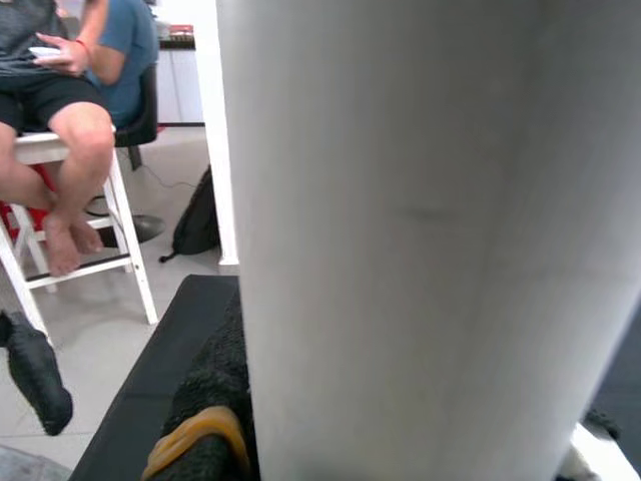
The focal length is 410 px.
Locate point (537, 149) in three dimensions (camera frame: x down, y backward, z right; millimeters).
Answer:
(-10, -44, 24)

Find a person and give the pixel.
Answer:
(60, 100)

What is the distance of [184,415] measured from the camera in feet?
0.206

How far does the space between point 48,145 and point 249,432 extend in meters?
1.167

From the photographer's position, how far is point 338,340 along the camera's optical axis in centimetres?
5.5

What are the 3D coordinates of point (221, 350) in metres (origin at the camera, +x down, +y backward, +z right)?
(0.020, -0.070, -0.017)

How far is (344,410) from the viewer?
6.0cm

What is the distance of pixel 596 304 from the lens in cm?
5.1

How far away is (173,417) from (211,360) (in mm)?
10

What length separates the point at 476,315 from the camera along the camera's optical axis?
1.99 inches

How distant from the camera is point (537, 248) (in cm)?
4.7

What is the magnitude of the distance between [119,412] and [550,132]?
13.05 inches

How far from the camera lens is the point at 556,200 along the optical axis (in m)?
0.046

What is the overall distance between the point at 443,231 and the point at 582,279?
0.019 m

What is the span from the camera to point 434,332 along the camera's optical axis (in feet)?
0.173
